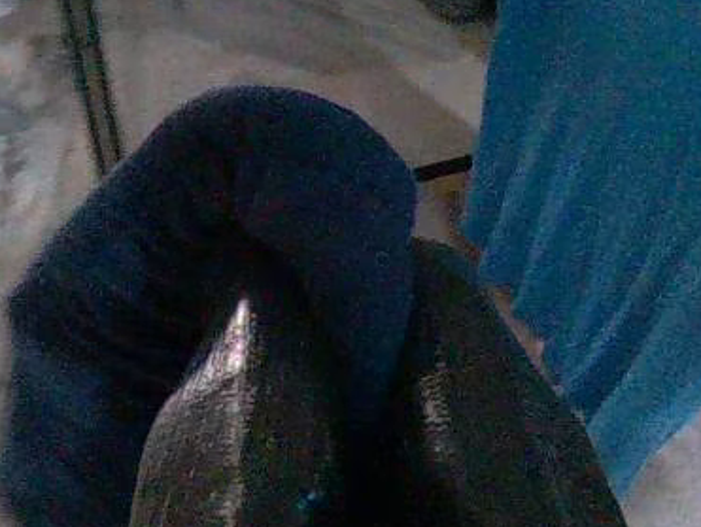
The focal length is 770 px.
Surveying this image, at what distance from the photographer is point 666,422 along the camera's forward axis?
64.9cm

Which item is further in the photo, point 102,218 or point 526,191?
point 526,191

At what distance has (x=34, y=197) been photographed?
1.02 metres

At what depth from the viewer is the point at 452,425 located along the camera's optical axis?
2.47 inches

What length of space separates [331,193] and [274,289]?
1.0 centimetres

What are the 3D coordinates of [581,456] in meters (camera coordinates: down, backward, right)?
(0.016, -0.065, 0.019)

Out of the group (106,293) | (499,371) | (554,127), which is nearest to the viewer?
(499,371)

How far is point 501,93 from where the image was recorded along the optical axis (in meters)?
0.81

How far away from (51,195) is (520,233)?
2.052 ft

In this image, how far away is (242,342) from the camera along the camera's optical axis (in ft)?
0.21

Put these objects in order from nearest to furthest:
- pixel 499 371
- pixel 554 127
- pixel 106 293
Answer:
pixel 499 371, pixel 106 293, pixel 554 127

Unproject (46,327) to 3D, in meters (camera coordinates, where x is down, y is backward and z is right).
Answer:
(0.008, -0.094, -0.038)

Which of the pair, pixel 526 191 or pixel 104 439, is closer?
pixel 104 439

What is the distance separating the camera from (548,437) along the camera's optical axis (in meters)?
0.06

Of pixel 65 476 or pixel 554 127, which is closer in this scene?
pixel 65 476

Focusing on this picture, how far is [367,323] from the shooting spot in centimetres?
6.9

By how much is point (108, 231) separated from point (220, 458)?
3.7 cm

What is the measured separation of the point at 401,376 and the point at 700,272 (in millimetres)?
557

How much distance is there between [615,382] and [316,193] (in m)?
0.71

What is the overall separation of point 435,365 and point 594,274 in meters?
0.72

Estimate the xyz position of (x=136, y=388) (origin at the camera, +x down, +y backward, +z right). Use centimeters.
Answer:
(1.5, -9.4, -2.7)

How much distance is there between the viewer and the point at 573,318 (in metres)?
0.82

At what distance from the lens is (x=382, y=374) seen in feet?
0.23
